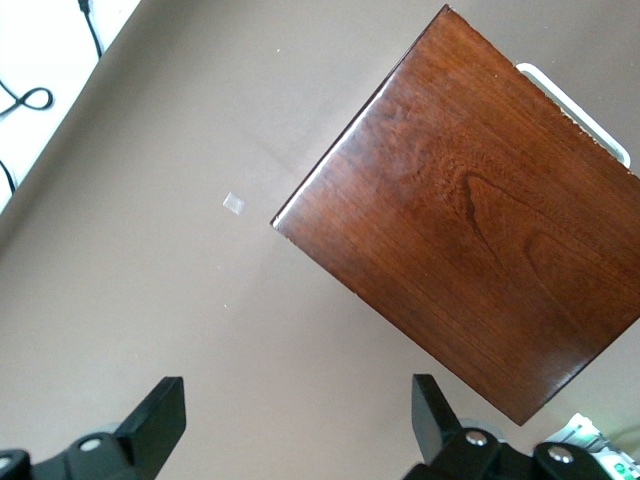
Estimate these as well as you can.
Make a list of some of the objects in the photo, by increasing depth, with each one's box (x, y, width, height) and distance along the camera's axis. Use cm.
- brown wooden board: [273, 7, 367, 418]; 36.9 cm
- small clear tape piece: [223, 192, 23, 23]; 59.5 cm

